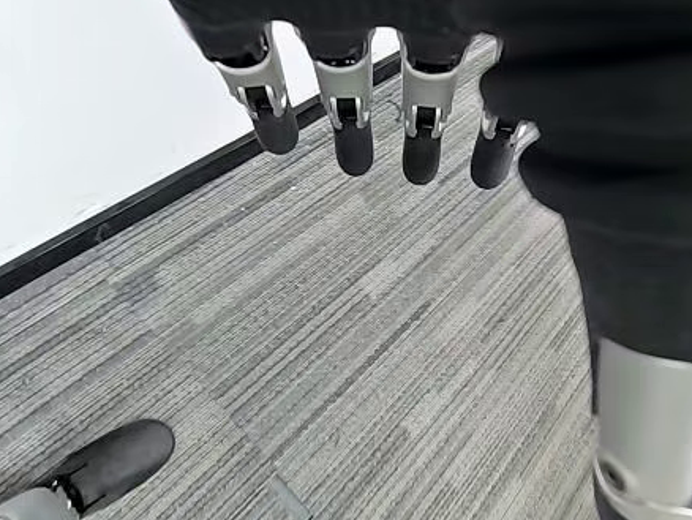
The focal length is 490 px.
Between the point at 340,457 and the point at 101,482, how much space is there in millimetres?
272

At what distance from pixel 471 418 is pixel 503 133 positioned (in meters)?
0.67

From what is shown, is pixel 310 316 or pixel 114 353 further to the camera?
pixel 310 316

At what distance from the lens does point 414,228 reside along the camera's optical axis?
2.639 ft

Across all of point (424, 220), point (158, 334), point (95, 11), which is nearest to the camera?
point (95, 11)

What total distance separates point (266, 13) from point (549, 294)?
896mm

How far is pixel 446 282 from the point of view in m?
0.80

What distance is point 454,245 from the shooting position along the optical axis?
82.6 centimetres

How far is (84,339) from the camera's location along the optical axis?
0.59 m

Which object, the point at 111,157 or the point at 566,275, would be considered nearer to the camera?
the point at 111,157

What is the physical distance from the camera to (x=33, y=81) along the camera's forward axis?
53.4 centimetres

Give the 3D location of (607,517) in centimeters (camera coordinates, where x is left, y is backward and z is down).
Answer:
(-4.7, -8.3, 4.6)

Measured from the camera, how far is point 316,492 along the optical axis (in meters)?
0.61

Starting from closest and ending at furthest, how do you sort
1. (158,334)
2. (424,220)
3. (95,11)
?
(95,11), (158,334), (424,220)

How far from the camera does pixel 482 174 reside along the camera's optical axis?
0.542 feet

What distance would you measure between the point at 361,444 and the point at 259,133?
569 millimetres

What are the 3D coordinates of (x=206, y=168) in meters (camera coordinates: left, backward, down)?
(0.188, -0.705, -0.124)

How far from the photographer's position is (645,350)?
6.3 centimetres

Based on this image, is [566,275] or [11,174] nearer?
[11,174]

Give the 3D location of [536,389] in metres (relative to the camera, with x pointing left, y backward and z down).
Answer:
(-0.322, -0.802, 0.218)

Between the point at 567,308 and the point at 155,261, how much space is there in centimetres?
70.4

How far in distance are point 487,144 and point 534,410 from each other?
74.8cm

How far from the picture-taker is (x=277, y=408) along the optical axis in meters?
0.63
